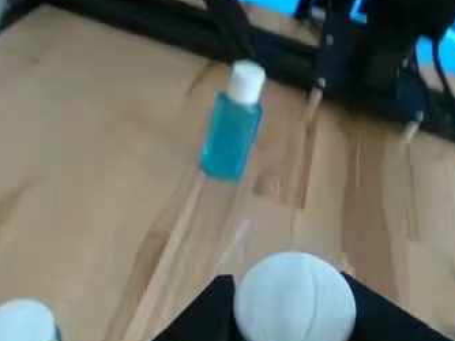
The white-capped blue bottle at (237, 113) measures 3.3 cm across.
